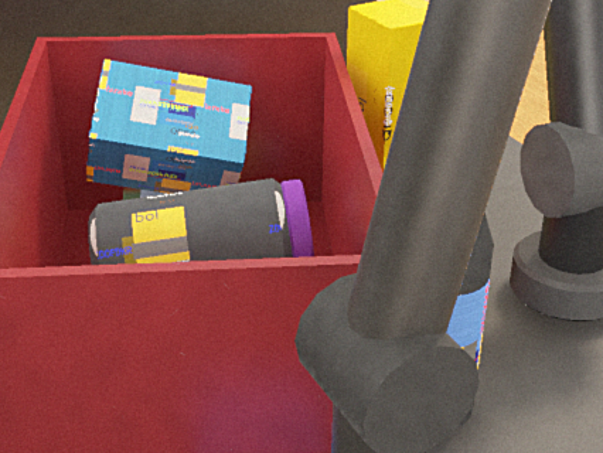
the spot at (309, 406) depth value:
24.4 inches
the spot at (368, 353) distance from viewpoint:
16.4 inches
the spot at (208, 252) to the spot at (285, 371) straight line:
4.4 inches
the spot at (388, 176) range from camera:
15.9 inches
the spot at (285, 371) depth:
23.8 inches
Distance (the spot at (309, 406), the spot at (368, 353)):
8.3 inches
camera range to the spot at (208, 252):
26.5 inches
